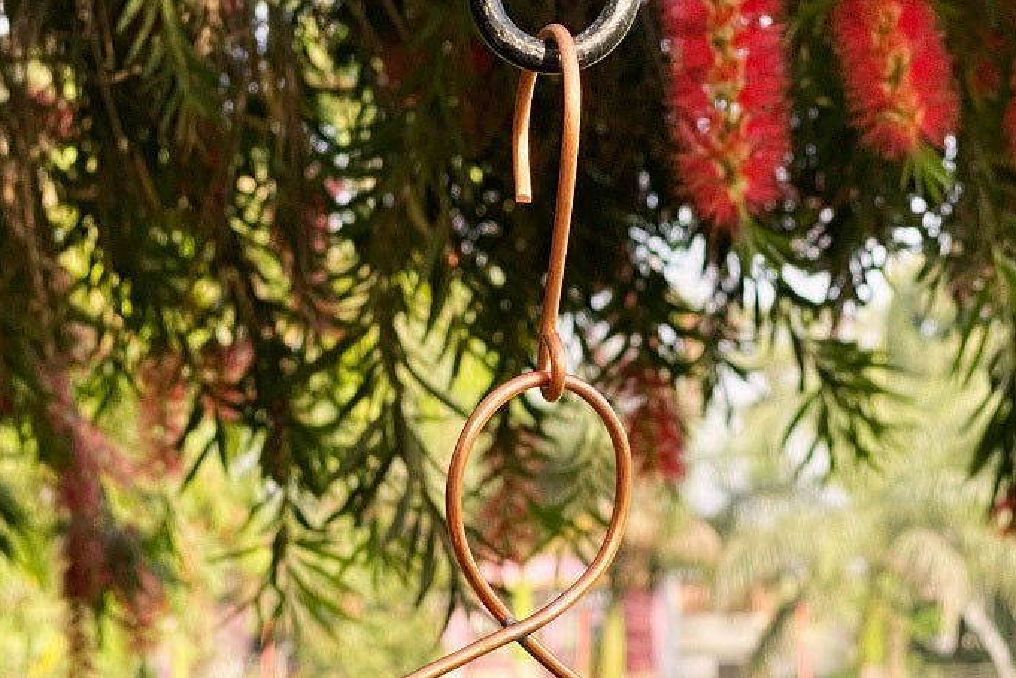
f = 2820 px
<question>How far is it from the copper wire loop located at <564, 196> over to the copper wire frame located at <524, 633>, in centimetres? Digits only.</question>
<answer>9.8</answer>
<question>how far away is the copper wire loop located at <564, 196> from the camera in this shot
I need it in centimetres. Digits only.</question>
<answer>55.8</answer>
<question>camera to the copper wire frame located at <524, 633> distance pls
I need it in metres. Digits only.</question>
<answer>0.599</answer>
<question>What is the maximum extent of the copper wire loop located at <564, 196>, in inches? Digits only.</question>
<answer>3.0</answer>
